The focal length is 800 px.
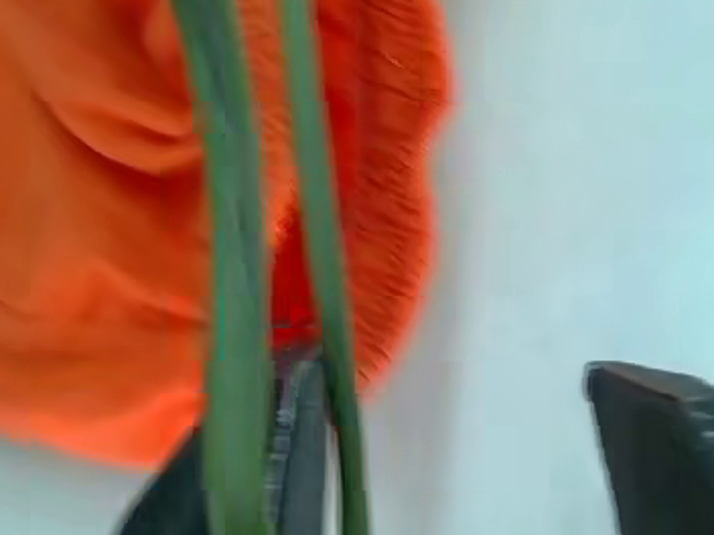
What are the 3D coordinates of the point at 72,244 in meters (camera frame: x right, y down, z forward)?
(-0.060, -0.005, 0.175)

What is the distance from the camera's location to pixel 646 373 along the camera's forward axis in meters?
0.091

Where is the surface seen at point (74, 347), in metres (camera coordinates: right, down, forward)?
(-0.061, 0.018, 0.177)

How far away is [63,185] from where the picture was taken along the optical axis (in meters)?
0.177

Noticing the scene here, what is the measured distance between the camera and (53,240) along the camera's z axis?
176mm

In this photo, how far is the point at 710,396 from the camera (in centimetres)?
7.5

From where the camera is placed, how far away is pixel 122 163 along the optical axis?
174 mm

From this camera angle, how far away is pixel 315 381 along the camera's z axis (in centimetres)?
9.2

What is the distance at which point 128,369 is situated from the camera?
0.570 ft

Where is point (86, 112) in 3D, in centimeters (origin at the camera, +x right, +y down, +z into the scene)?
(-5.6, -3.2, 17.3)

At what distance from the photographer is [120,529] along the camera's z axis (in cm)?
6.7

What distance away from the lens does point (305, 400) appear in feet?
0.272
